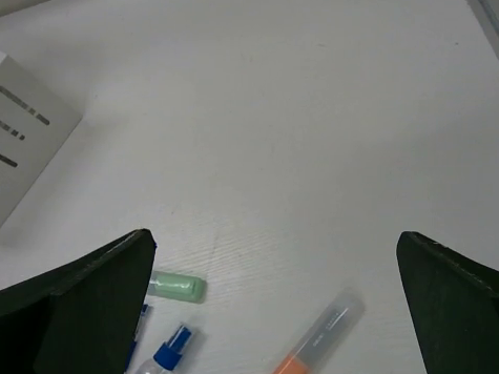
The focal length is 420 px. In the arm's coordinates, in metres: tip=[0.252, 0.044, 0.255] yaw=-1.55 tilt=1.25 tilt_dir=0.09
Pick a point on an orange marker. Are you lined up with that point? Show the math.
Orange marker: at (345, 310)
Where the gripper would land, going straight down: (331, 309)
Offset right in the picture ~ 0.013 m
Offset up in the picture ~ -0.002 m
Picture right, in the arm's axes = (cos(yaw), sin(yaw)) = (cos(-1.55), sin(-1.55)) = (0.021, -1.000)
Picture up, in the arm's axes = (-sin(yaw), cos(yaw)) = (1.000, 0.021)
Move = offset right * picture right + offset up * picture up = 0.013 * (0.021, -1.000) + (-0.002) * (1.000, 0.021) = (-0.002, -0.013) m
New position = tip + move = (0.252, 0.044) + (-0.002, -0.013) = (0.250, 0.031) m
Length of the move = sqrt((-0.002)**2 + (-0.013)**2) = 0.013 m
Lined up (within 0.02 m)? 0.013 < 0.02, so yes
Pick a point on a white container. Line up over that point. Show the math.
White container: at (4, 125)
Where the gripper would land, going straight down: (331, 309)
Offset right in the picture ~ -0.338 m
Offset up in the picture ~ 0.188 m
Picture right, in the arm's axes = (cos(yaw), sin(yaw)) = (cos(-1.55), sin(-1.55)) = (0.021, -1.000)
Picture up, in the arm's axes = (-sin(yaw), cos(yaw)) = (1.000, 0.021)
Move = offset right * picture right + offset up * picture up = -0.338 * (0.021, -1.000) + 0.188 * (1.000, 0.021) = (0.181, 0.342) m
New position = tip + move = (0.252, 0.044) + (0.181, 0.342) = (0.433, 0.386) m
Length of the move = sqrt(0.181**2 + 0.342**2) = 0.387 m
Lined up to begin with (within 0.02 m)? 0.387 >= 0.02, so no
